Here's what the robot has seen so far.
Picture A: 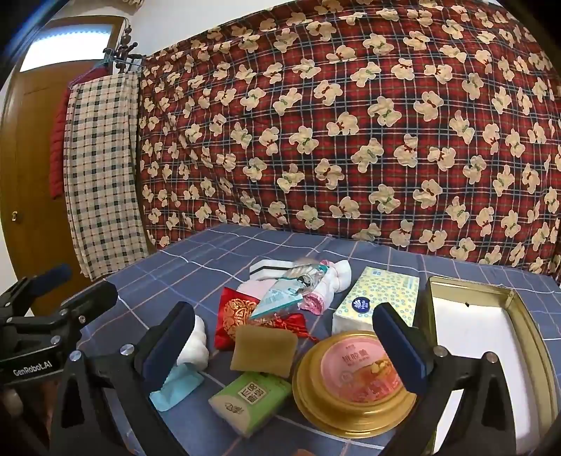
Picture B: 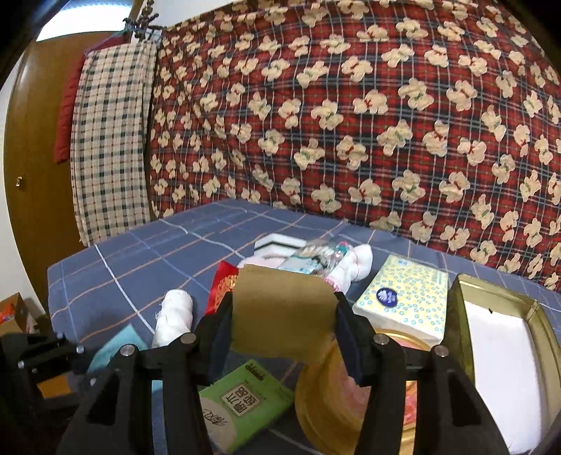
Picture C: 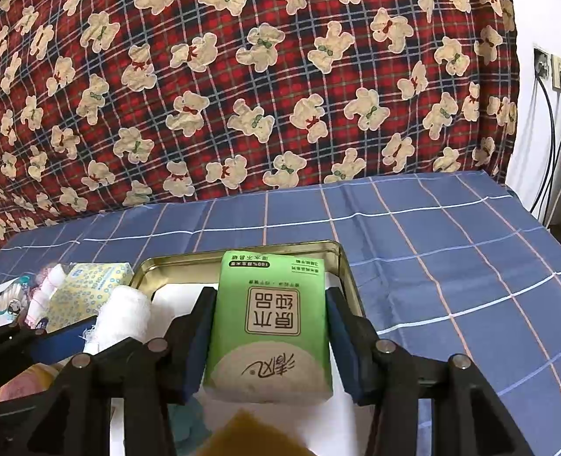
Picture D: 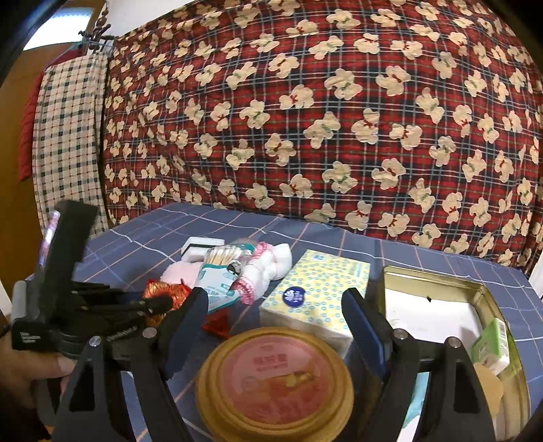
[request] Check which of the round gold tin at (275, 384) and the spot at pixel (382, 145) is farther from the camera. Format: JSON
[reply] {"result": "spot at pixel (382, 145)"}
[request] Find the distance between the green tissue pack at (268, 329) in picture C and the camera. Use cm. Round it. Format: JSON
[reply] {"result_cm": 10}
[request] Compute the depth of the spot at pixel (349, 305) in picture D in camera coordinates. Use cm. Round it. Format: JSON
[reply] {"result_cm": 10}
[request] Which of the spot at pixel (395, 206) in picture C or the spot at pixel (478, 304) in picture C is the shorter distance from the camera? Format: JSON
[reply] {"result": "spot at pixel (478, 304) in picture C"}
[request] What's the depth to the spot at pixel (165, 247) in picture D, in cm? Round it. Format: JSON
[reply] {"result_cm": 37}
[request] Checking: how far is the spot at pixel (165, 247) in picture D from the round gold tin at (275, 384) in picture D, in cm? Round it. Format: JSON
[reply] {"result_cm": 34}
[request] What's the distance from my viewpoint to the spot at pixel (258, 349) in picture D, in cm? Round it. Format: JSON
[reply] {"result_cm": 14}
